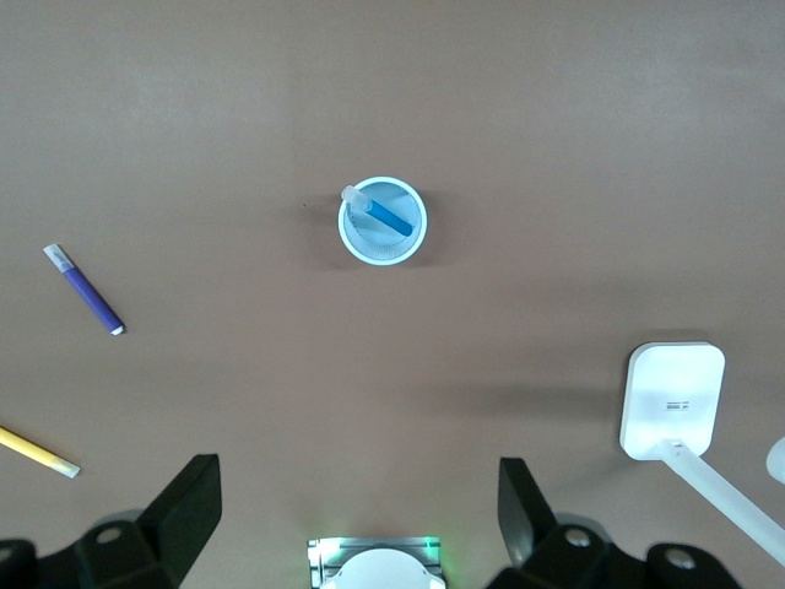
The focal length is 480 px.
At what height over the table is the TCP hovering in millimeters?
The drop is 441 millimeters.
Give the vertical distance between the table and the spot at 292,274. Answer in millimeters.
Its height is 0 millimeters.
